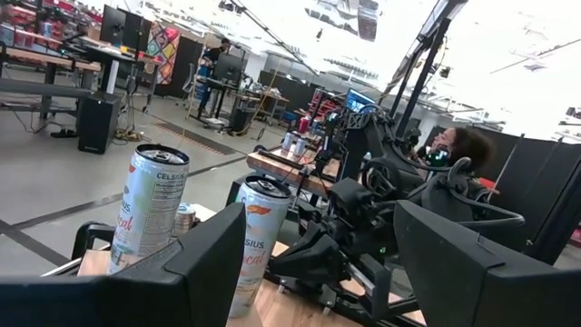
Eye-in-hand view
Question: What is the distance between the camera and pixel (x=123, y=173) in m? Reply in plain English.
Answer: Pixel (x=123, y=173) sits about 2.93 m away.

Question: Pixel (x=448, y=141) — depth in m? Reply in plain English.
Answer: Looks like 1.82 m.

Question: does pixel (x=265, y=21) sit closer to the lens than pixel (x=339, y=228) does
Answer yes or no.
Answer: No.

